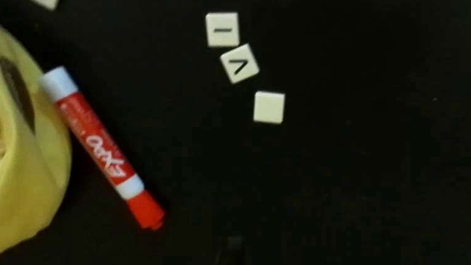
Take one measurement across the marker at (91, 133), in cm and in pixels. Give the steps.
True size ≈ 12.1 cm
Edges: (49, 72), (157, 229)
Size in the image = √((157 - 49)² + (229 - 72)²) = 191 px
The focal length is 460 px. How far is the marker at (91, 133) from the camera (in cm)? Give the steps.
Distance from the camera = focal length × true size / size in the image = 460 × 12.1 / 191 = 29.1 cm
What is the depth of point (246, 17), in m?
0.281
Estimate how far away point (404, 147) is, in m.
0.307
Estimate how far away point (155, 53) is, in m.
0.291
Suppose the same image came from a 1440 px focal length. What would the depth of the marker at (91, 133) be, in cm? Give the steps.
Distance from the camera = focal length × true size / size in the image = 1440 × 12.1 / 191 = 91.2 cm
